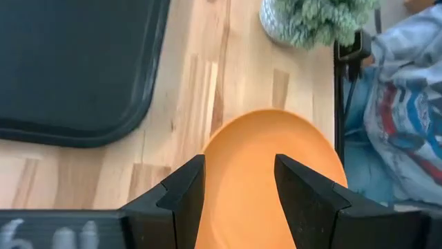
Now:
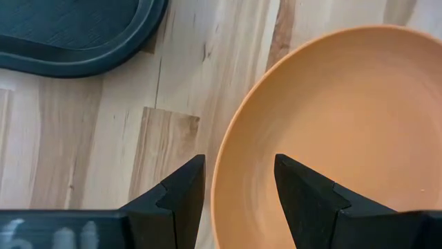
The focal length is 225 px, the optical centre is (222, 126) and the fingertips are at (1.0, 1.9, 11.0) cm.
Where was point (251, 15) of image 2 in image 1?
[199, 101]
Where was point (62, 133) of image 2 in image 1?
[73, 187]
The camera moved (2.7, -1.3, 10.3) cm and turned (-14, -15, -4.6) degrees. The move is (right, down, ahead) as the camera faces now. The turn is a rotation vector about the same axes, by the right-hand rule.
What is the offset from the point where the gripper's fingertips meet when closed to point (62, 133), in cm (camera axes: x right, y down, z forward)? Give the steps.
In image 1: (73, 187)
Lens distortion: small
With the camera's turn undone = (73, 187) rotated by (14, 15, 4.6) degrees = (148, 118)
Shift in x = 148 - 62 = 86 px
Pixels from centre = 148 - 222 = -74 px
Depth = (focal length * move right - pixels from centre * move ahead) / shift = (225 * 2.7 - (-74) * 10.3) / 86 = (607.5 - (-762.2)) / 86 = 1369.7 / 86 = 15.9 cm
Right of the camera ≈ -11.5 cm
Down from the camera ≈ 0.5 cm
From the fingertips = (right, down, depth) - fingertips = (-11.5, 0.5, 15.9) - (1.0, 1.9, 11.0) = (-12.5, -1.4, 4.9) cm
Is that point where the fingertips would close? no
